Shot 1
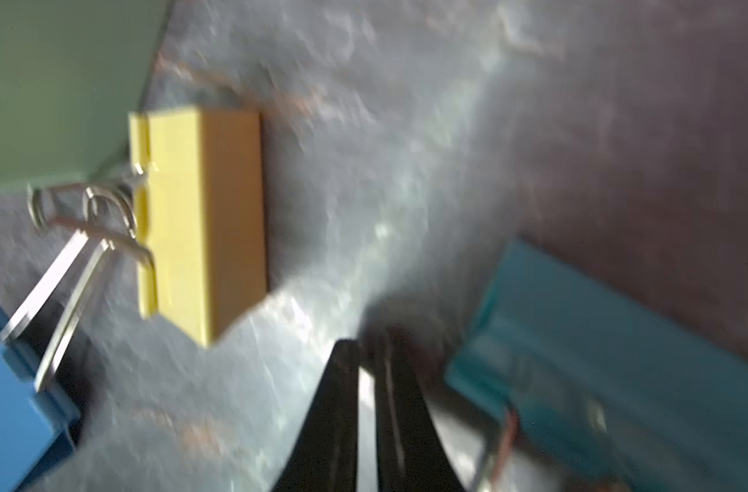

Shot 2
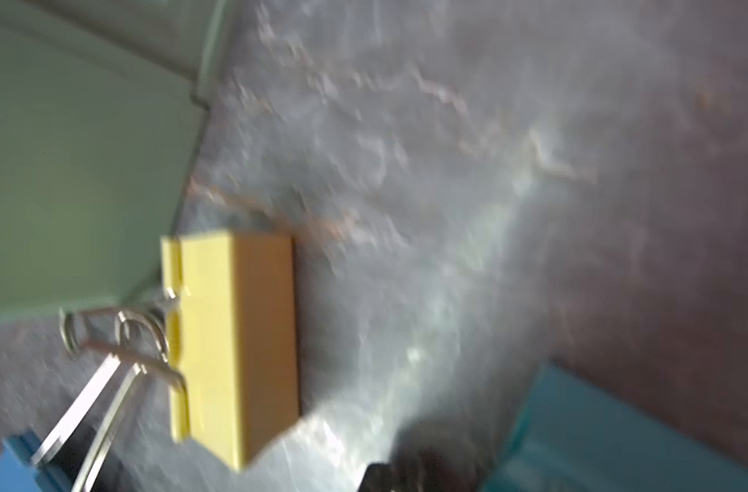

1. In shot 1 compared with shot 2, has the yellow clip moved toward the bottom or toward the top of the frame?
toward the top
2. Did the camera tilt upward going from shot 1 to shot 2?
yes
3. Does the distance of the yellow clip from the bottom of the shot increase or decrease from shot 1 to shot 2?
decrease
